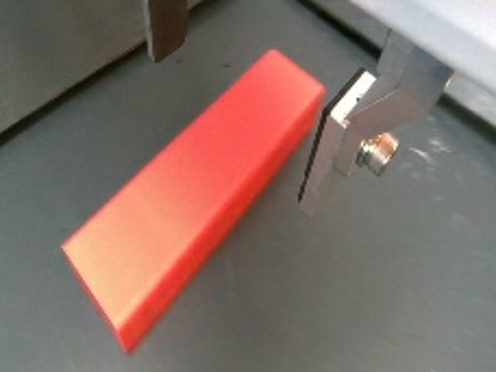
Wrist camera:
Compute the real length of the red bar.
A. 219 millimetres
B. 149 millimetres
B
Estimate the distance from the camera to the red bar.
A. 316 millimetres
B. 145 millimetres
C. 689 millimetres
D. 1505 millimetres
B
